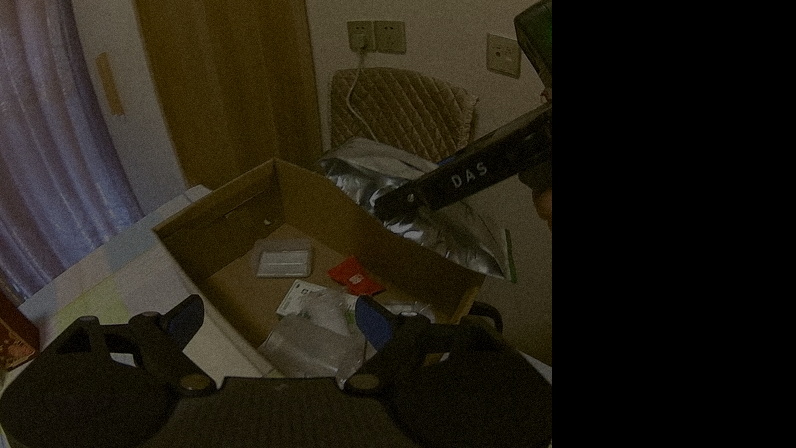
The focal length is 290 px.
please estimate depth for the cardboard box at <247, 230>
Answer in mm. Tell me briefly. Somewhere near 441 millimeters.
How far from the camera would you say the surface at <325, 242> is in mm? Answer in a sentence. It's about 431 millimeters away.
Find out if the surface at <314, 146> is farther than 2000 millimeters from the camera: No.
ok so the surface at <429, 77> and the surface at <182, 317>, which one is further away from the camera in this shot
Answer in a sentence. My answer is the surface at <429, 77>.
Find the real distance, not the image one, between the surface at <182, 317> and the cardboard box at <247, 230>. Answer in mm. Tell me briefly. approx 334 millimeters
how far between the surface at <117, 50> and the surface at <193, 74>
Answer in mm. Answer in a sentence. My estimate is 259 millimeters.
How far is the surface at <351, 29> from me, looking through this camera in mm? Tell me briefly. Somewhere near 613 millimeters.
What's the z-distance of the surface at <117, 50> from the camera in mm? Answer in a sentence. That's 562 millimeters.
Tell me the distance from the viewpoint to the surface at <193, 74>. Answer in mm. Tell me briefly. 553 millimeters from the camera.
